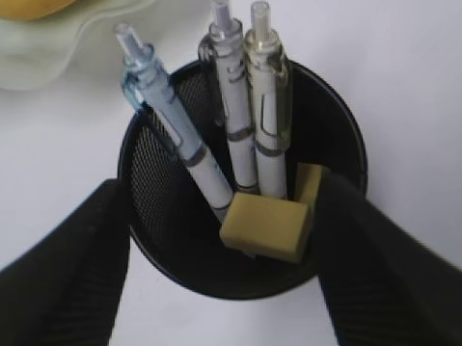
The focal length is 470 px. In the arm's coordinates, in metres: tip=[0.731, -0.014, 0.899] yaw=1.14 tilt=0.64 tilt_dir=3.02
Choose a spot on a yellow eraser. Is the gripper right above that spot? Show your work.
Yellow eraser: pixel (261, 226)
Where the gripper would land: (250, 209)
Error right in the image ≈ 0.005 m
Error up in the image ≈ -0.006 m
Image right, in the arm's axes = (cos(yaw), sin(yaw)) = (cos(1.14), sin(1.14)) = (0.418, 0.909)
Image up, in the arm's axes = (-sin(yaw), cos(yaw)) = (-0.909, 0.418)
Move = error right × image right + error up × image up = 0.005 × (0.418, 0.909) + (-0.006) × (-0.909, 0.418) = (0.008, 0.002) m
New position = tip + move = (0.731, -0.014) + (0.008, 0.002) = (0.739, -0.012) m
Length of the move = √(0.008² + 0.002²) = 0.008 m
Lined up (within 0.02 m)? 0.008 < 0.02, so yes
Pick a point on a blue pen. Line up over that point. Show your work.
Blue pen: pixel (146, 78)
Where the gripper would land: (250, 209)
Error right in the image ≈ -0.025 m
Error up in the image ≈ 0.039 m
Image right, in the arm's axes = (cos(yaw), sin(yaw)) = (cos(1.14), sin(1.14)) = (0.418, 0.909)
Image up, in the arm's axes = (-sin(yaw), cos(yaw)) = (-0.909, 0.418)
Move = error right × image right + error up × image up = -0.025 × (0.418, 0.909) + 0.039 × (-0.909, 0.418) = (-0.046, -0.006) m
New position = tip + move = (0.731, -0.014) + (-0.046, -0.006) = (0.685, -0.020) m
Length of the move = √((-0.046)² + (-0.006)²) = 0.046 m
Lined up already (within 0.02 m)? 0.046 ≥ 0.02, so no
